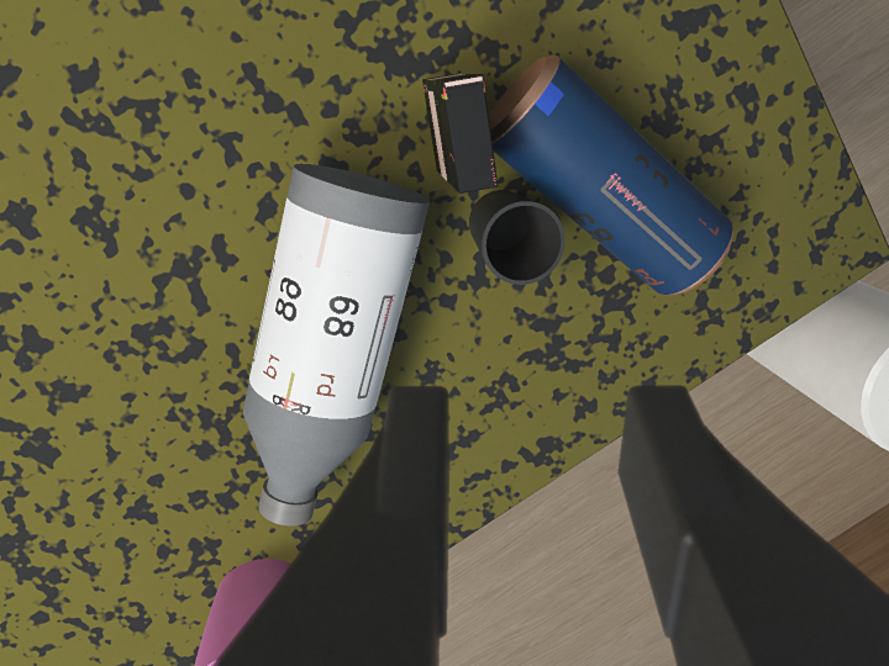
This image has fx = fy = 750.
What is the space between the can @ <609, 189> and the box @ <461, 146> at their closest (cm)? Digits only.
0.6
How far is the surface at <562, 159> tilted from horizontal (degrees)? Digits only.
22
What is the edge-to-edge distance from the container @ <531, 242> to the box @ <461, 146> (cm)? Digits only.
1.6
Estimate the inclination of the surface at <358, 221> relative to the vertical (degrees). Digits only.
89
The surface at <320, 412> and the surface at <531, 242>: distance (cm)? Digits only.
14.2
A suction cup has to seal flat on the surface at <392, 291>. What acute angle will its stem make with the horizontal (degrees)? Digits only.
44
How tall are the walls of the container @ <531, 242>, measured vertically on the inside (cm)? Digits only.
5.4
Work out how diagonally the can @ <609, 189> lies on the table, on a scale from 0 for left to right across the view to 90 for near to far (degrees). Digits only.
40
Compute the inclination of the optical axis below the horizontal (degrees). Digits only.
69
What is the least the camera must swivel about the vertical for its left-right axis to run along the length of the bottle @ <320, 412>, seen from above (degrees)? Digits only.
75
